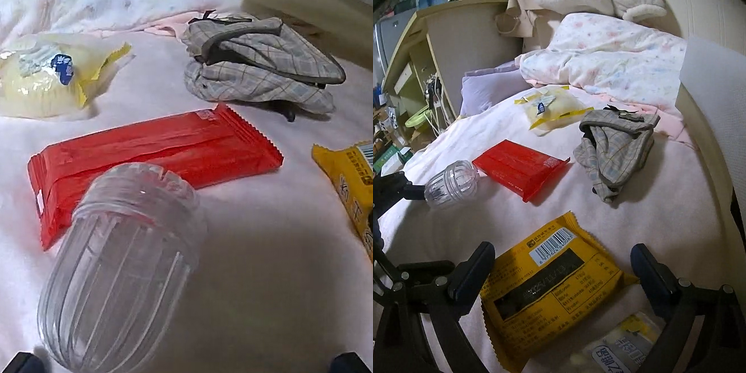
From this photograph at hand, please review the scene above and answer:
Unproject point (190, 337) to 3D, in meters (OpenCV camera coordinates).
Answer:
(0.001, 0.047, 0.099)

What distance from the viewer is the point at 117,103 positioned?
0.203 metres

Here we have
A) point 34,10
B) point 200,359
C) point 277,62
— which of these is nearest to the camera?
point 200,359

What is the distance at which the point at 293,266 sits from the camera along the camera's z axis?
0.117 metres

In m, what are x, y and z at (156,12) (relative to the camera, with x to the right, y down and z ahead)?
(-0.028, -0.169, 0.299)

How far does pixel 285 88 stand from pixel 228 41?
45 millimetres

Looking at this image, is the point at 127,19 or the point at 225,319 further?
the point at 127,19

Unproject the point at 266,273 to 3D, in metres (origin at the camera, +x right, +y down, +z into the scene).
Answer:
(0.028, 0.030, 0.115)

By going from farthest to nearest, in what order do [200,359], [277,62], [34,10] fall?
[34,10] → [277,62] → [200,359]

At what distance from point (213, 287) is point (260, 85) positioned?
114 mm

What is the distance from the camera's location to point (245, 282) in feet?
0.369

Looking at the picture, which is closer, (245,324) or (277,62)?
(245,324)

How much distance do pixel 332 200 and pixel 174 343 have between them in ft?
0.296

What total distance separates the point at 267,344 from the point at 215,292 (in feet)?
0.082

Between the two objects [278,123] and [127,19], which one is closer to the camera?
[278,123]

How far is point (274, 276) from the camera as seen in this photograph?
114 millimetres

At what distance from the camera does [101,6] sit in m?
0.298

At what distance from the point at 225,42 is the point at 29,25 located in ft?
0.717

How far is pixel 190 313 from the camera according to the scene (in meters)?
0.105

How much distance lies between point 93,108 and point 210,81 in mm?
71

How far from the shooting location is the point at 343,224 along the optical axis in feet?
0.428

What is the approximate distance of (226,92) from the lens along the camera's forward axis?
0.186 meters

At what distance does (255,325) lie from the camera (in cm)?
10.2
